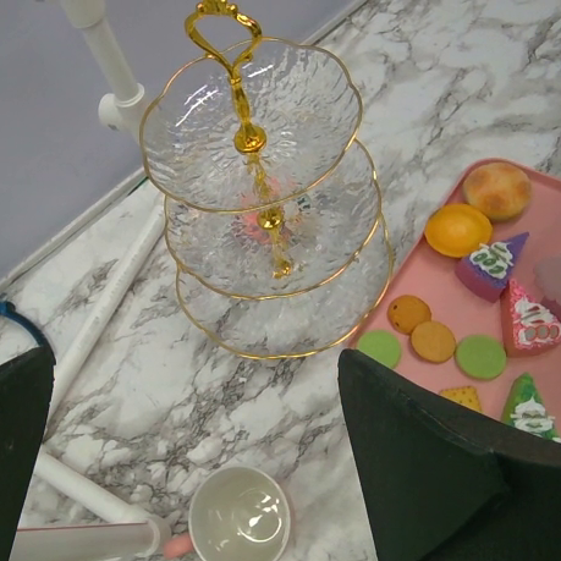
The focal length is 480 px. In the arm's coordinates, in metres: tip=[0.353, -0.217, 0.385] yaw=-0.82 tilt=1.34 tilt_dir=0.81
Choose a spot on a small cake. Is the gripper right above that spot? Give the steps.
Small cake: pixel (534, 330)
Spot straight below the gripper: (297, 478)
Error right in the image ≈ 0.227 m
Error up in the image ≈ 0.115 m
Image right, in the arm's axes = (cos(yaw), sin(yaw)) = (cos(-0.82), sin(-0.82)) = (0.682, -0.731)
Image up, in the arm's axes = (-sin(yaw), cos(yaw)) = (0.731, 0.682)
Move = error right × image right + error up × image up = 0.227 × (0.682, -0.731) + 0.115 × (0.731, 0.682) = (0.239, -0.088) m
New position = tip + move = (0.353, -0.217) + (0.239, -0.088) = (0.592, -0.305) m
Length of the move = √(0.239² + (-0.088)²) = 0.255 m
Lined up (within 0.02 m)? 0.255 ≥ 0.02, so no
